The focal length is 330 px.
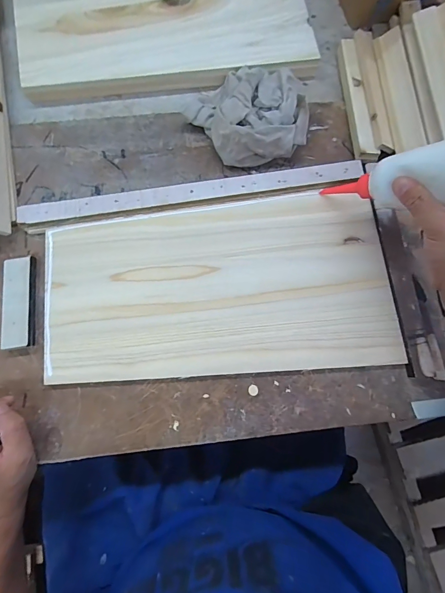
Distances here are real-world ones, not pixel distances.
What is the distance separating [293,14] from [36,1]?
38.2 cm

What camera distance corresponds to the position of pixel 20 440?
335 mm

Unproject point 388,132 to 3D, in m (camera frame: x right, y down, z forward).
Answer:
(0.228, -0.226, 0.453)

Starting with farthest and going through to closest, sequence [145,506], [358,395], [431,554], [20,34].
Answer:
[431,554], [20,34], [145,506], [358,395]

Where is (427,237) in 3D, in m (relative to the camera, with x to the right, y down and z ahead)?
(0.208, -0.060, 0.335)

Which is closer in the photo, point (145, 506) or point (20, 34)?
point (145, 506)

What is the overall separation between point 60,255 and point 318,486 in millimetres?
464

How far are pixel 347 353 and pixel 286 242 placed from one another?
15.7 cm

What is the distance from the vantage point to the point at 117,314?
0.41 metres

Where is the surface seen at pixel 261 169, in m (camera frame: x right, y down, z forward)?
(0.055, -0.180, 0.467)

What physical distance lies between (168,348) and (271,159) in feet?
0.96

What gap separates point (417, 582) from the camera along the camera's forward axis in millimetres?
964

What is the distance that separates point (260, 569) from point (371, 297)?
0.32 meters

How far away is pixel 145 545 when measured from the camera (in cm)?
40.2

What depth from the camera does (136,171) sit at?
458 mm

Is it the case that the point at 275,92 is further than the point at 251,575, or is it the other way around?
the point at 275,92

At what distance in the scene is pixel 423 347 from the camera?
0.39 meters

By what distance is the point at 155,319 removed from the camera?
1.329 ft

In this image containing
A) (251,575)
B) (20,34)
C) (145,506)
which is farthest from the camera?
(20,34)

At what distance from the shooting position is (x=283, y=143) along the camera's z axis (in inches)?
17.22

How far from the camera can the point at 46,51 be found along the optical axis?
1.584 feet

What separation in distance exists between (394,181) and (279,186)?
0.14 meters

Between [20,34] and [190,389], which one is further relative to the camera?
[20,34]
